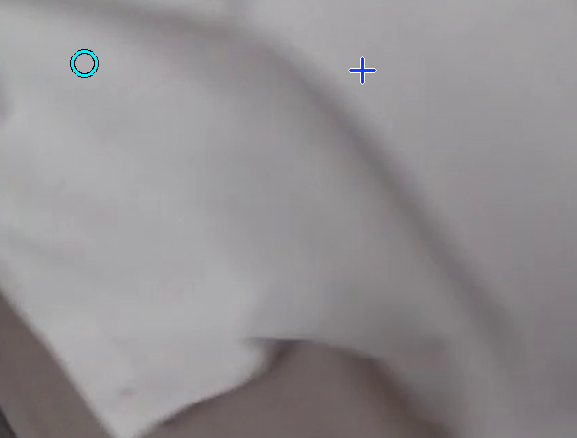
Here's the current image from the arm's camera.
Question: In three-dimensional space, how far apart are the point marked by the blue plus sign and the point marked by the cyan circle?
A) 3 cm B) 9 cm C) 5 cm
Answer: B) 9 cm

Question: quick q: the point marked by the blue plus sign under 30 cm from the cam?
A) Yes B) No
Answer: A) Yes

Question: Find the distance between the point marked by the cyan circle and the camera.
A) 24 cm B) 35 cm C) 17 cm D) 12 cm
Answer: C) 17 cm

